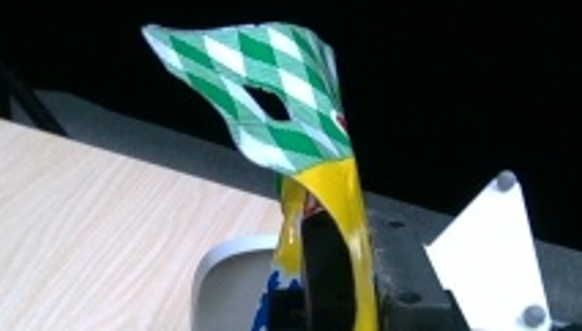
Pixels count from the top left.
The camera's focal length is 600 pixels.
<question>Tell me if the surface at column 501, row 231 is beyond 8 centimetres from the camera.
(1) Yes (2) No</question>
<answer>1</answer>
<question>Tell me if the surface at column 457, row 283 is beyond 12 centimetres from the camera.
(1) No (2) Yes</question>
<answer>2</answer>
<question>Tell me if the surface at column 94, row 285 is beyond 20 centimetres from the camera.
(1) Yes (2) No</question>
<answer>1</answer>
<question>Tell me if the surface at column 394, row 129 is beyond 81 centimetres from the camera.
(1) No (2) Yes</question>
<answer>2</answer>
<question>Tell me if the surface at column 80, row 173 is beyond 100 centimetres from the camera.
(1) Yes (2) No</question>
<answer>2</answer>
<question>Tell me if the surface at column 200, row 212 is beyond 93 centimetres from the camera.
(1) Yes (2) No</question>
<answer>2</answer>
